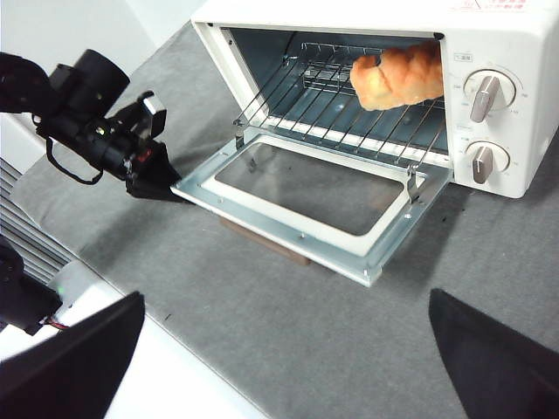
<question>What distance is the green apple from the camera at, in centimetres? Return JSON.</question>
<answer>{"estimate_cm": null}</answer>
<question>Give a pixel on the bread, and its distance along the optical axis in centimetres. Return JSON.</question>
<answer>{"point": [397, 76], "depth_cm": 36.3}</answer>
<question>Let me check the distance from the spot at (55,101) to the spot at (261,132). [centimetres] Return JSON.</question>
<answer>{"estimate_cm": 26.0}</answer>
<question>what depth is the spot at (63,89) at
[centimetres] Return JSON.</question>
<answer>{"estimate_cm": 44.4}</answer>
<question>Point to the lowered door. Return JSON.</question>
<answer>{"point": [310, 205]}</answer>
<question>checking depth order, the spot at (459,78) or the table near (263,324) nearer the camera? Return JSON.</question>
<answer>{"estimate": "spot at (459,78)"}</answer>
